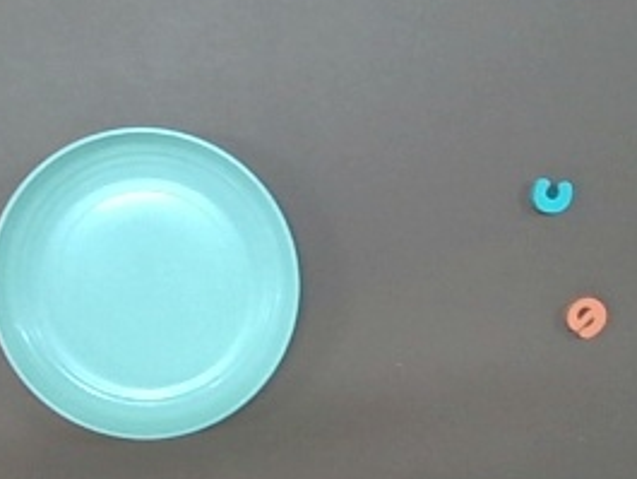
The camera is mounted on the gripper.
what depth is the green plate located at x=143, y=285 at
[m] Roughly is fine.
0.60 m

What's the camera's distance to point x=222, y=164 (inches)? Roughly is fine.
23 in

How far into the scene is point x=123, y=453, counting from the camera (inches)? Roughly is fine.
24 in

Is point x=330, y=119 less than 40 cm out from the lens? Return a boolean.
False

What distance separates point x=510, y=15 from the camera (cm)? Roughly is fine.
63 cm

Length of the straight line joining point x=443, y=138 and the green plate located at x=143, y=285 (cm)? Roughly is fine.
22 cm

